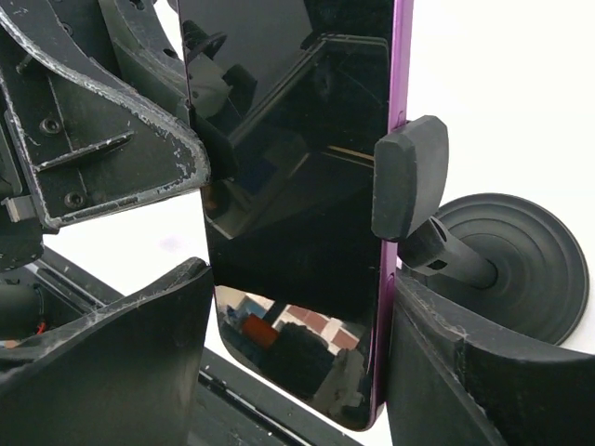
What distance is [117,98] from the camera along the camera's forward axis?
132 mm

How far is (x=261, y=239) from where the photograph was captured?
12.4cm

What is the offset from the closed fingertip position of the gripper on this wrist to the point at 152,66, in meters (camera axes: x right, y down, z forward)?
(-0.059, -0.084, 0.018)

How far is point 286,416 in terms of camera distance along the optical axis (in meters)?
0.318

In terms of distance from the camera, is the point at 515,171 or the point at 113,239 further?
the point at 113,239

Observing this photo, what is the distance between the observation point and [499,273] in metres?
0.264

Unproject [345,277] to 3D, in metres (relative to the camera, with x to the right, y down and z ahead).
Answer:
(0.014, 0.015, 0.114)

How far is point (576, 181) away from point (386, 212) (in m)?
0.228

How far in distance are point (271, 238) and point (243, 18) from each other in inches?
2.40

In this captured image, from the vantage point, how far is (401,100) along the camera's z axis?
97 mm

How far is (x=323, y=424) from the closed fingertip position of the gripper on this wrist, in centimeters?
20.7

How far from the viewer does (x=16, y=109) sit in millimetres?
148

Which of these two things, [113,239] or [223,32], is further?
[113,239]

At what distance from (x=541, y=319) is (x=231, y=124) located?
0.772ft

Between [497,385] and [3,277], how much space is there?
0.594 meters

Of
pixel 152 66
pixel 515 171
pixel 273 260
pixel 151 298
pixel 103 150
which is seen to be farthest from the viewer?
pixel 515 171

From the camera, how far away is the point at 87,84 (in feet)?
0.442

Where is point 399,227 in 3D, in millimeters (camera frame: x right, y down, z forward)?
(25, 1, 100)

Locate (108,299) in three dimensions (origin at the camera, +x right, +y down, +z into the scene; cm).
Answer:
(-20.8, 8.4, 43.9)

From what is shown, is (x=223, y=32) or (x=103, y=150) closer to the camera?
(x=223, y=32)

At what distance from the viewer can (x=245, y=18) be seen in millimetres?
102

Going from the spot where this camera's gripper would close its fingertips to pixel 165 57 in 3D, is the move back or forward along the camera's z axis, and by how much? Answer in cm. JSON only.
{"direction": "forward", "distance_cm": 2.5}

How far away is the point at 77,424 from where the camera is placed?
0.063 meters

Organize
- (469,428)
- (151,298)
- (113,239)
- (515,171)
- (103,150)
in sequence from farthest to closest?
(113,239)
(515,171)
(103,150)
(151,298)
(469,428)

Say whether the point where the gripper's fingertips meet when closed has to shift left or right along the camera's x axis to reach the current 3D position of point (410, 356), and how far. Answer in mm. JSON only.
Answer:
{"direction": "right", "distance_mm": 32}

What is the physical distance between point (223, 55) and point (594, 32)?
29.1 centimetres

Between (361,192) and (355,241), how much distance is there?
1.4 cm
